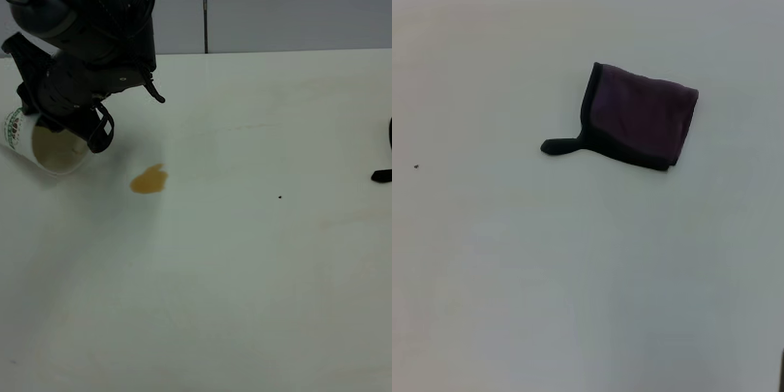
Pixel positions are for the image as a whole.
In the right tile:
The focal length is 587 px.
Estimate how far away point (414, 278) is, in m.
0.522
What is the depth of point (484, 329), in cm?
50.2
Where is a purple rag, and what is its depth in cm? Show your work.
Position in the image: (639, 113)
Edges: (610, 157), (632, 74)
Apparent span = sqrt((632 - 610)**2 + (157 - 74)**2) = 86 px
Physical span ~ 9.2 cm
Distance from the camera = focal length * physical span / apparent span = 587 * 9.2 / 86 = 62.8 cm
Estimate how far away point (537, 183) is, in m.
0.581
